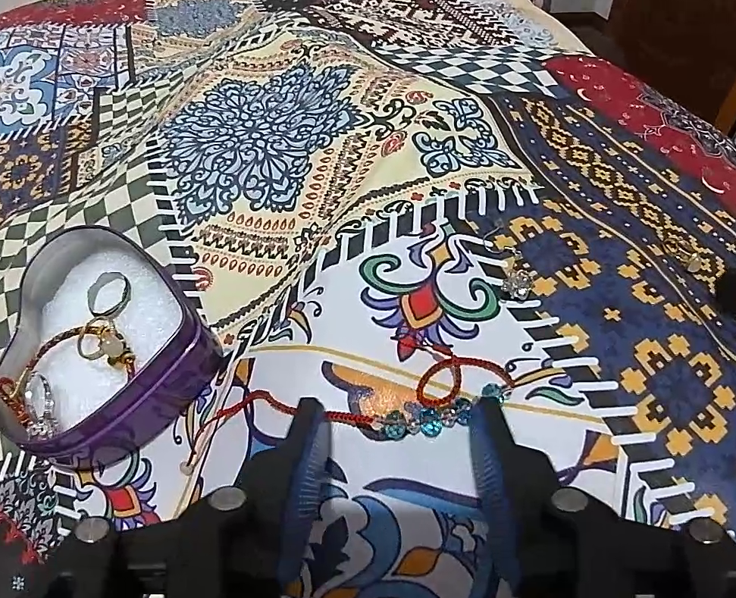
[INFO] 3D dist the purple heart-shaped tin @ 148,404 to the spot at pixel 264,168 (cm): 13.1
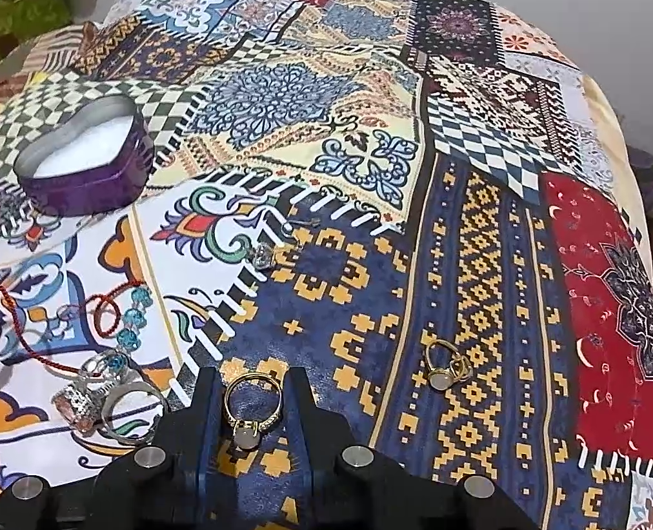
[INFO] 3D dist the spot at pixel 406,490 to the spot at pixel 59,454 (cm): 10.1
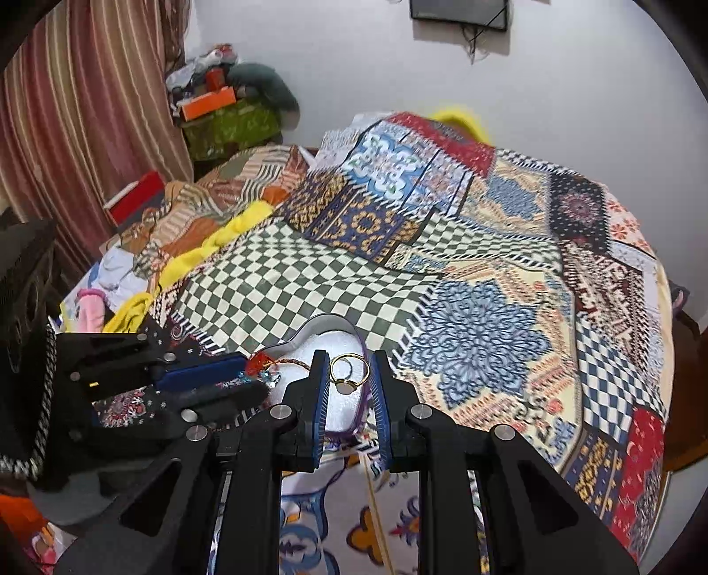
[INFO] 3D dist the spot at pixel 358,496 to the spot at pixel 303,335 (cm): 13.5
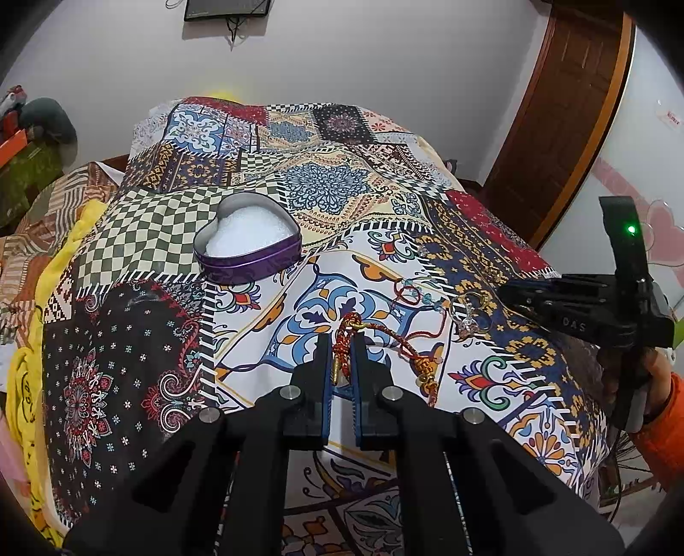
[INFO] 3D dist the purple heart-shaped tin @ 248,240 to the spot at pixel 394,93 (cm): 153.0
